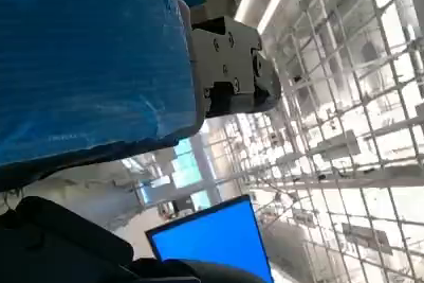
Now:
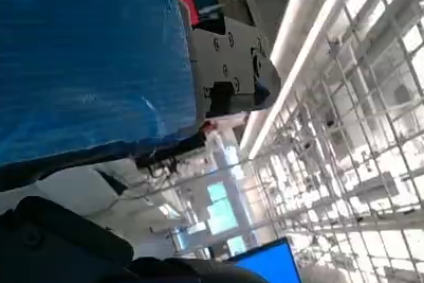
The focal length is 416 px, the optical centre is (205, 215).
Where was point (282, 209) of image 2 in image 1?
[247, 164]
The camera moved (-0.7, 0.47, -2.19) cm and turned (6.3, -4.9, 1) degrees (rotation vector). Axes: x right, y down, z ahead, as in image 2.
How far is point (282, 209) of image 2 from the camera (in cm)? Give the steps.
Same point in image 1: (247, 164)
Lens distortion: small
With the camera's turn undone = (247, 164) rotated by (-6.3, 4.9, -1) degrees = (282, 209)
Shift in x = 282 − 282 = 0 px, too small to triangulate
Estimated depth ≈ 610.6 cm
